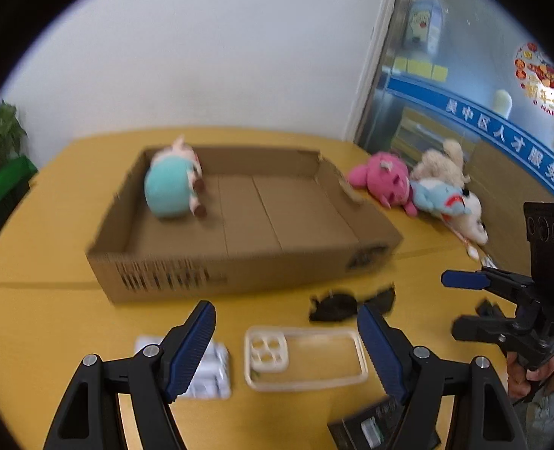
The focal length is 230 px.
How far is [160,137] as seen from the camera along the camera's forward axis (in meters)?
0.702

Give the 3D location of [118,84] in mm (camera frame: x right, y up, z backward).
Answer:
(-614, 548, -608)

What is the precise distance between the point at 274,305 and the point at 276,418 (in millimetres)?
145

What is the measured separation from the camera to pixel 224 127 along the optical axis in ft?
2.844

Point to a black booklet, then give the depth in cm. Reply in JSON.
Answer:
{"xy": [367, 429], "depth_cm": 14.1}

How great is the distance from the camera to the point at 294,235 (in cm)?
40.3

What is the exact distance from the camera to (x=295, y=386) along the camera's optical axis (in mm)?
203

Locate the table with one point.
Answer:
(39, 319)

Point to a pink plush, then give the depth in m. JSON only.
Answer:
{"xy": [382, 180], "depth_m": 0.552}

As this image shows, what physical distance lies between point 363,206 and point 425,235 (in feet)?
0.800

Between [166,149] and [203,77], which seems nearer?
[166,149]

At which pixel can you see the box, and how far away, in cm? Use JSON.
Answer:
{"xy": [243, 221], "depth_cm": 40.8}

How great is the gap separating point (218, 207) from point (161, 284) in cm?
22.3

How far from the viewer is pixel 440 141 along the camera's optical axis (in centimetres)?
68.9

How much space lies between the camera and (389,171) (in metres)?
0.539

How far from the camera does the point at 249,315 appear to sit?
0.878ft

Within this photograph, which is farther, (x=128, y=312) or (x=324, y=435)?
(x=128, y=312)

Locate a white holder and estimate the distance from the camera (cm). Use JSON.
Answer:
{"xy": [213, 368], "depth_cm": 18.7}

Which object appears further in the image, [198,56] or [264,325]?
[198,56]

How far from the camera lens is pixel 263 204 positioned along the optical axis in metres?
0.461

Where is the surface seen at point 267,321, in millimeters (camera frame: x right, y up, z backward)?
(-12, -118, -265)

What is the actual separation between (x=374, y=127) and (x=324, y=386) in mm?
1143

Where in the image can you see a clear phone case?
(305, 359)
